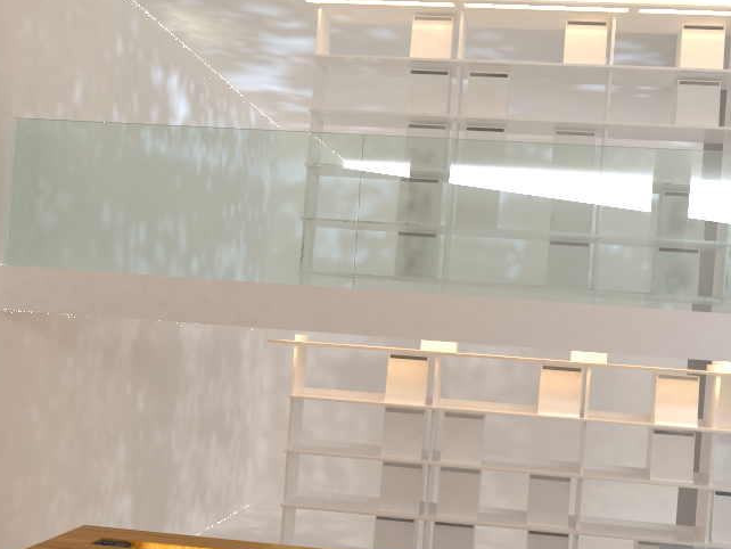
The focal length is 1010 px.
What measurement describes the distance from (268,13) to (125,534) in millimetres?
4554

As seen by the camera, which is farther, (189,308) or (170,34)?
(170,34)

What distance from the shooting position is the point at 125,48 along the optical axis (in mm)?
6685

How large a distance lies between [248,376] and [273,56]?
3.42 meters

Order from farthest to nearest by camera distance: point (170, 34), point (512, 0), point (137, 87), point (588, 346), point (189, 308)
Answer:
point (170, 34)
point (137, 87)
point (512, 0)
point (189, 308)
point (588, 346)

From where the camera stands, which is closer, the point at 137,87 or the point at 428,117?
the point at 428,117

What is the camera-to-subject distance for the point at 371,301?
486 centimetres

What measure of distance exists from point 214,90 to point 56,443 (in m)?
3.59

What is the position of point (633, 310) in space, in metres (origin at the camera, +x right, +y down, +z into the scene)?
(1.25, 0.17, 4.66)

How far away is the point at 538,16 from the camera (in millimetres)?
6130

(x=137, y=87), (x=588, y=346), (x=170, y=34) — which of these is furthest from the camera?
(x=170, y=34)

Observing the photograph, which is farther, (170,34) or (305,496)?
(170,34)

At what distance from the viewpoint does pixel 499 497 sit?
391 inches

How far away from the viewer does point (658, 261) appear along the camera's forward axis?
476 centimetres

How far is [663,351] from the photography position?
182 inches

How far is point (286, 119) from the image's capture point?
1012 cm

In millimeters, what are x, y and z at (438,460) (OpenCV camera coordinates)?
(443, 1122, 6021)

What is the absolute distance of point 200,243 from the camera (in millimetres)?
5131

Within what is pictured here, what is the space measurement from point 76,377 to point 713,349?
3.74 meters

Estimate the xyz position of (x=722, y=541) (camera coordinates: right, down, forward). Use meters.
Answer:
(2.06, 1.54, 5.68)

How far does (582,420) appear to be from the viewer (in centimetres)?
578

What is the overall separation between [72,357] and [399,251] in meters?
2.33

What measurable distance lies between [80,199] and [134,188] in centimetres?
30
